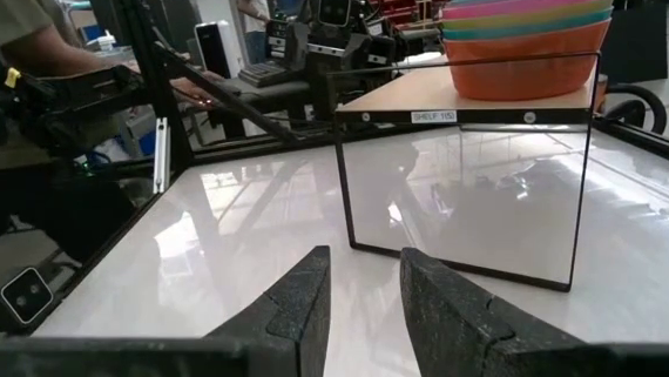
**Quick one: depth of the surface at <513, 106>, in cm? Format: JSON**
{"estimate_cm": 26.9}

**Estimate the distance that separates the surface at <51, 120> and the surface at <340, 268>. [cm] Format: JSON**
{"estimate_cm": 65.8}

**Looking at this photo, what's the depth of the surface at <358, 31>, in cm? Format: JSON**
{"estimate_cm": 57.7}

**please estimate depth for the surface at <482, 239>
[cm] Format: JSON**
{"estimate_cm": 35.5}

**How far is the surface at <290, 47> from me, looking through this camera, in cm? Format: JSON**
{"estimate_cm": 54.7}

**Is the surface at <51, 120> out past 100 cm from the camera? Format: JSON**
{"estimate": false}

